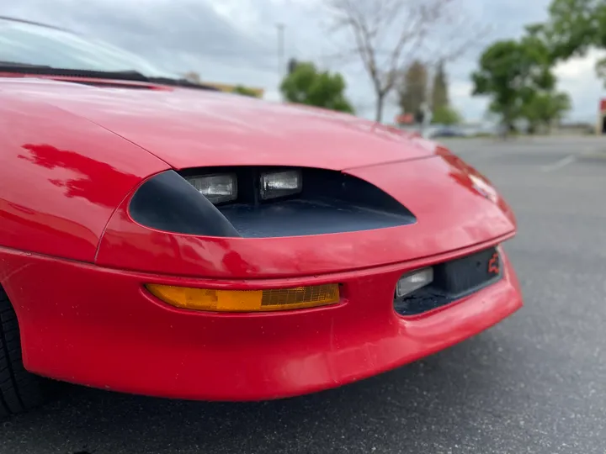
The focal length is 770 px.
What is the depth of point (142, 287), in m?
1.73
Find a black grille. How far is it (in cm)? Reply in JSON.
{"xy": [453, 282], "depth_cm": 207.6}
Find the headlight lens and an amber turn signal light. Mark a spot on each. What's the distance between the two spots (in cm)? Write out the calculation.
Headlight lens: at (215, 187), depth ≈ 190.9 cm
Amber turn signal light: at (245, 298), depth ≈ 174.3 cm
Gap in the image plane ≈ 27.5 cm
Depth gap = 190.9 - 174.3 = 16.6 cm
Total distance = sqrt(gap in the image plane^2 + depth gap^2) = sqrt(27.5^2 + 16.6^2) = 32.1 cm
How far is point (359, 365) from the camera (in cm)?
185.2
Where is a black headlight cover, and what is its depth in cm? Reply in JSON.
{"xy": [178, 208], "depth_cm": 175.5}
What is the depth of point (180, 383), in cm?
176.5
